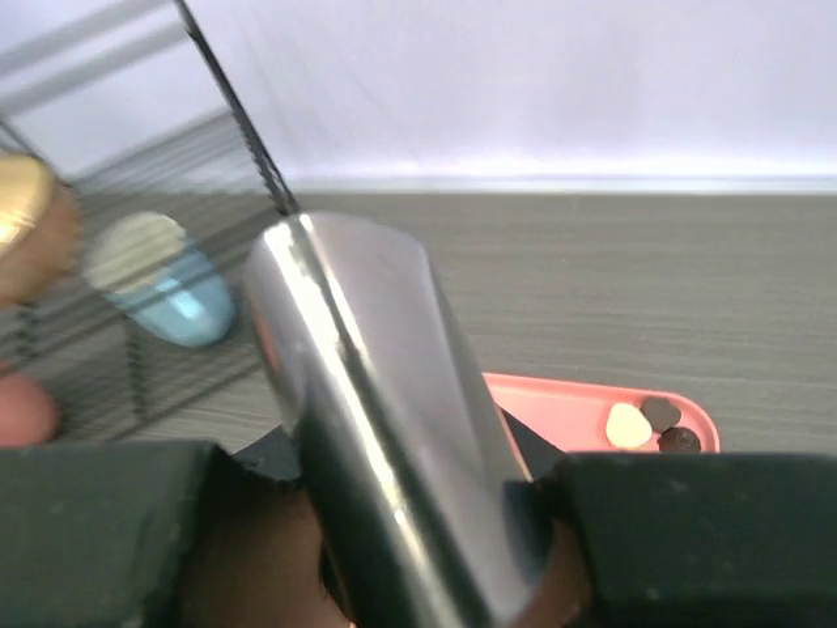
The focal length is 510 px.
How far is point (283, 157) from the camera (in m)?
0.609
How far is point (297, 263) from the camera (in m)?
0.089
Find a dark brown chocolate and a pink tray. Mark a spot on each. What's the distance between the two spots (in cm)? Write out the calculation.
Dark brown chocolate: at (661, 412), depth ≈ 37.4 cm
Pink tray: at (568, 412), depth ≈ 40.2 cm
Difference in the image plane ≈ 6.1 cm
Depth difference = 40.2 - 37.4 = 2.8 cm
Total distance = sqrt(difference in the image plane^2 + depth difference^2) = sqrt(6.1^2 + 2.8^2) = 6.7 cm
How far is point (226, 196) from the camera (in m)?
0.622
